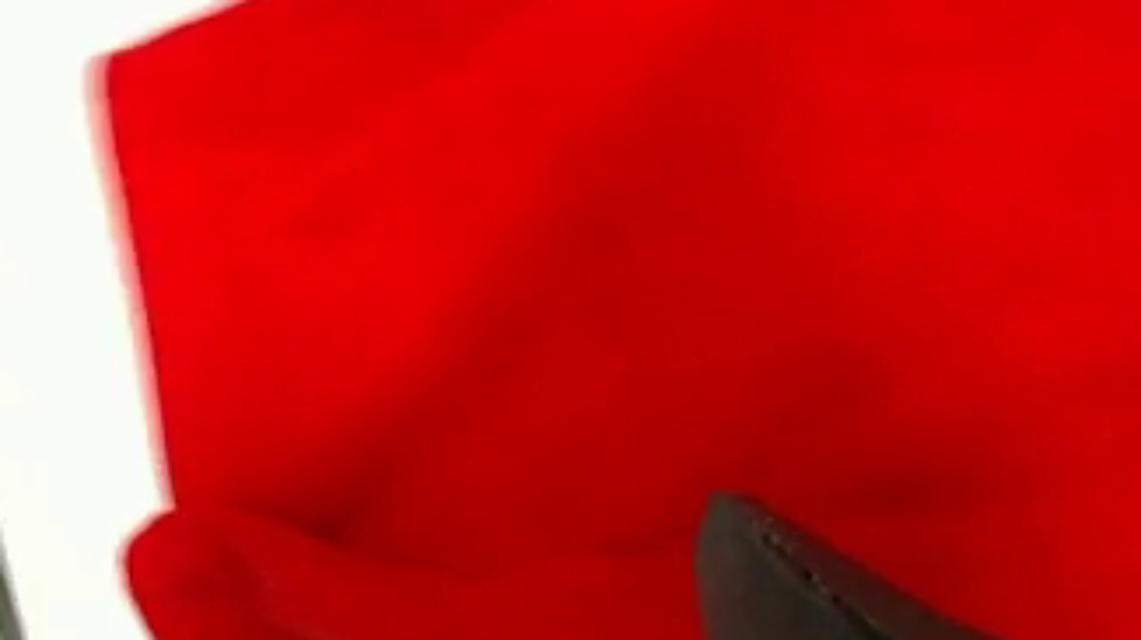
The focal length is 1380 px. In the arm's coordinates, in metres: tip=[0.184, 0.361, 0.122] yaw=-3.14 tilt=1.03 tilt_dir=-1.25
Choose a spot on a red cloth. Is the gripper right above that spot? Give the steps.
Red cloth: at (964, 155)
Going straight down, the gripper lands at: (612, 502)
Offset right in the picture ≈ 0.058 m
Offset up in the picture ≈ 0.055 m
Picture right, in the arm's axes = (cos(yaw), sin(yaw)) = (cos(-3.14), sin(-3.14)) = (-1.000, -0.002)
Picture up, in the arm's axes = (-sin(yaw), cos(yaw)) = (0.002, -1.000)
Move = offset right * picture right + offset up * picture up = 0.058 * (-1.000, -0.002) + 0.055 * (0.002, -1.000) = (-0.058, -0.055) m
Target = tip + move = (0.184, 0.361) + (-0.058, -0.055) = (0.126, 0.306) m
Length of the move = sqrt((-0.058)^2 + (-0.055)^2) = 0.080 m
Lined up (within 0.02 m)? 0.080 >= 0.02, so no
